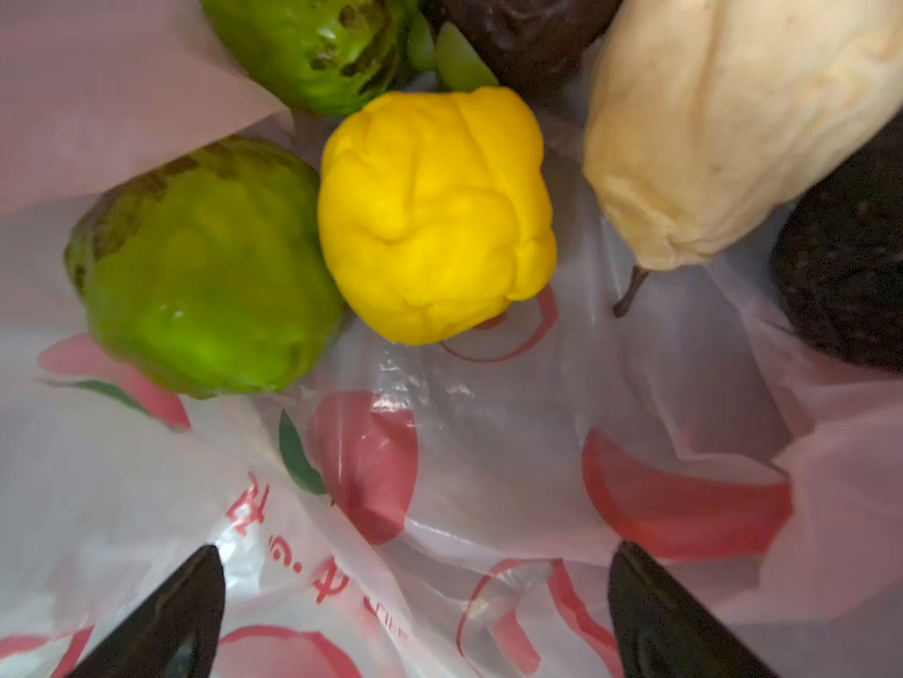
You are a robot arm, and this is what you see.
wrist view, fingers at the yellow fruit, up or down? up
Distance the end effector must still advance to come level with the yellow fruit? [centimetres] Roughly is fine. roughly 4 cm
